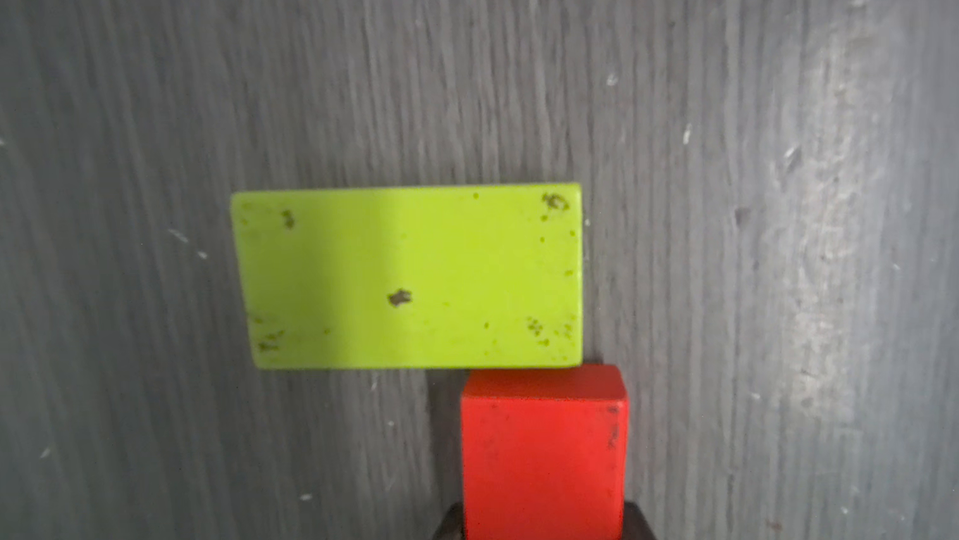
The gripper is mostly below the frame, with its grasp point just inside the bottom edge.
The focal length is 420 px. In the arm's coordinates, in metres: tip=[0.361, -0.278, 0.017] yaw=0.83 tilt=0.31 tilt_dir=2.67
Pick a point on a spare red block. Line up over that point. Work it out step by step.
Spare red block: at (541, 444)
Where the gripper would land: (536, 529)
Gap right in the image ~ 0.002 m
Gap up in the image ~ 0.028 m
Image right, in the arm's axes = (cos(yaw), sin(yaw)) = (cos(0.83), sin(0.83)) = (0.675, 0.738)
Image up, in the arm's axes = (-sin(yaw), cos(yaw)) = (-0.738, 0.675)
Move = gap right * image right + gap up * image up = 0.002 * (0.675, 0.738) + 0.028 * (-0.738, 0.675) = (-0.019, 0.020) m
New position = tip + move = (0.361, -0.278) + (-0.019, 0.020) = (0.342, -0.258) m
Distance to move = sqrt((-0.019)**2 + 0.020**2) = 0.028 m
Lined up before the move (within 0.02 m)? 0.028 >= 0.02, so no
